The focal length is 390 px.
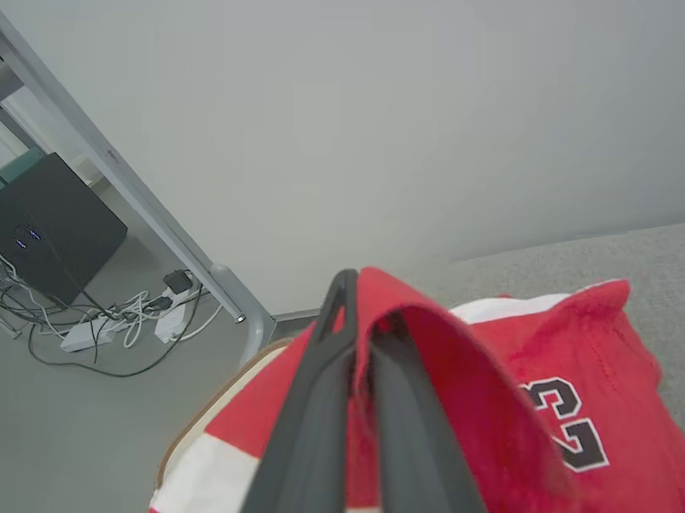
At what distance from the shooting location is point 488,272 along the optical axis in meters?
0.31

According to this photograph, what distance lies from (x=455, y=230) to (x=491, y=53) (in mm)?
255

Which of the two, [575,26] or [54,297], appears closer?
[575,26]

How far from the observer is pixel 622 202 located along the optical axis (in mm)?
496

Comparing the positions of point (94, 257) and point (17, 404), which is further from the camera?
point (94, 257)

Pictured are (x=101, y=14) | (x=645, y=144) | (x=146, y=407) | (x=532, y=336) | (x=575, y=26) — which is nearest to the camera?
(x=532, y=336)

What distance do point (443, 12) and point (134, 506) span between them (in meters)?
0.99

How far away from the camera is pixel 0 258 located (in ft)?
4.50

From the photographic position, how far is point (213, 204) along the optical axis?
67.1 cm

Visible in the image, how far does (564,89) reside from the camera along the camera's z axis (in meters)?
0.42

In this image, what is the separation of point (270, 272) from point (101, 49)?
1.393 feet

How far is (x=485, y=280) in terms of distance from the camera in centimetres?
30.4

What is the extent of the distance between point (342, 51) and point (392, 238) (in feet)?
0.94

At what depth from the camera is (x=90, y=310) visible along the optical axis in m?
1.45

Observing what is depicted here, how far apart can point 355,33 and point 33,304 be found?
5.335 ft

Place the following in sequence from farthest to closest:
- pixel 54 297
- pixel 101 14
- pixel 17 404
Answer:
1. pixel 54 297
2. pixel 17 404
3. pixel 101 14

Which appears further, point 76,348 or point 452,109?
point 76,348

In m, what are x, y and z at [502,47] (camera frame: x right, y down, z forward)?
(0.174, -0.228, 0.413)

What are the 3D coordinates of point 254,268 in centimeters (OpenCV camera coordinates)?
(-16.8, 2.5, 76.2)

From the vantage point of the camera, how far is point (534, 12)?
1.262 ft

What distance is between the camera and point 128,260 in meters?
1.62

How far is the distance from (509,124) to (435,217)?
0.17 meters

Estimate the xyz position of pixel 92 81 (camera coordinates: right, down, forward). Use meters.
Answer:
(-0.349, -0.245, 0.560)
